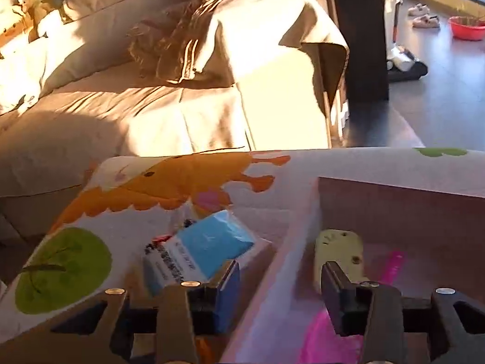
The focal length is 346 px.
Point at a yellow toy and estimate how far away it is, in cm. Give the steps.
Pixel: (339, 249)
Edges: (313, 263), (363, 254)
Apparent span = sqrt((363 - 313)**2 + (263 - 254)**2) = 51 px
Physical span ~ 4.1 cm
Distance from the camera = focal length * physical span / apparent span = 346 * 4.1 / 51 = 27.8 cm
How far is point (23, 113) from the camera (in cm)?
123.9
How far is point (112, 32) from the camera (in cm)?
124.4
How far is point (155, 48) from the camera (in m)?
1.008
